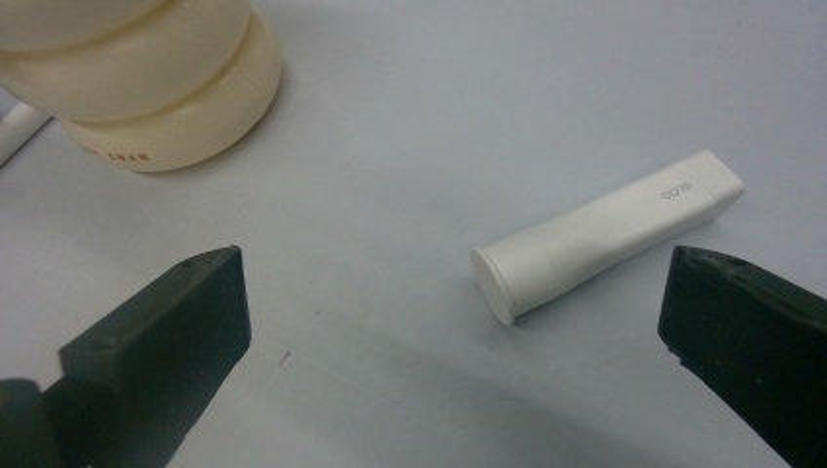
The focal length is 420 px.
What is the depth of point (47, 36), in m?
0.13
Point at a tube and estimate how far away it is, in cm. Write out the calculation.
Location: (603, 233)
Endpoints: (483, 291), (725, 165)
Apparent size = √((725 - 483)² + (291 - 165)²) = 273 px
True size ≈ 8.5 cm
Distance from the camera = focal length · true size / apparent size = 420 · 8.5 / 273 = 13.1 cm
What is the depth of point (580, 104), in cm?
18.0
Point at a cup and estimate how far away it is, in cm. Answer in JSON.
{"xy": [147, 82], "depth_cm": 14.8}
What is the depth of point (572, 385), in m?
0.13
